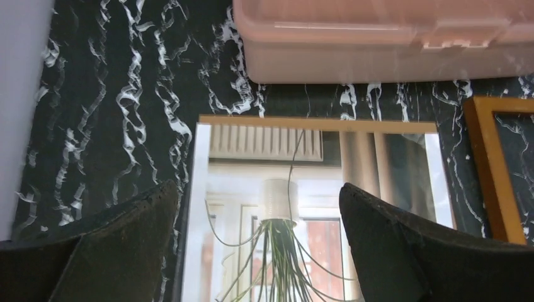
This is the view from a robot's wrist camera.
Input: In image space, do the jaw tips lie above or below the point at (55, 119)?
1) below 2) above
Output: 1
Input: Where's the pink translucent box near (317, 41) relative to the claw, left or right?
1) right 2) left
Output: 1
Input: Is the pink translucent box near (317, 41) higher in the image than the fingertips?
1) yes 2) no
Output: 1
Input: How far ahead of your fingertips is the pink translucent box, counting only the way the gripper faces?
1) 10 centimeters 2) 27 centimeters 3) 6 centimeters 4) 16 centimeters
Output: 4
